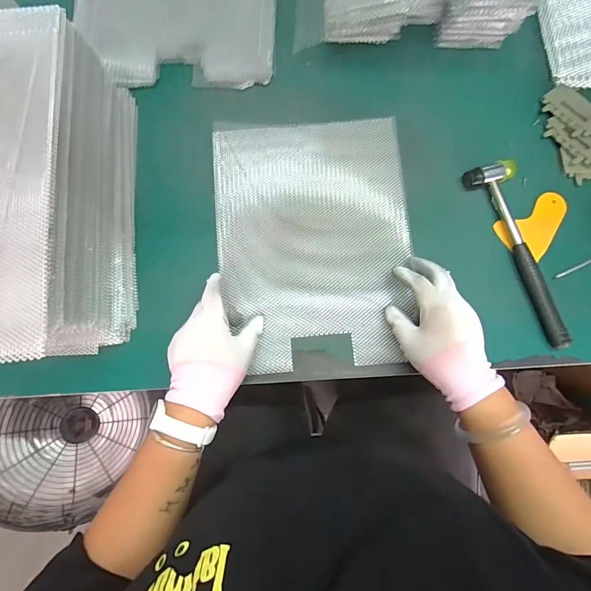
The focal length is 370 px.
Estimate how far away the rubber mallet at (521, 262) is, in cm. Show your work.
Endpoints: (493, 163), (554, 348)
True span ≈ 24.4 cm
Apparent span = √((554 − 493)² + (348 − 163)²) = 195 px
Distance = focal length × true span ÷ apparent span = 370 × 24.4 ÷ 195 = 46.3 cm
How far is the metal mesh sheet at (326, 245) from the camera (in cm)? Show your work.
Endpoints: (290, 125), (290, 371)
True span ≈ 31.4 cm
Apparent span = 371 − 125 = 246 px
Distance = focal length × true span ÷ apparent span = 370 × 31.4 ÷ 246 = 47.2 cm
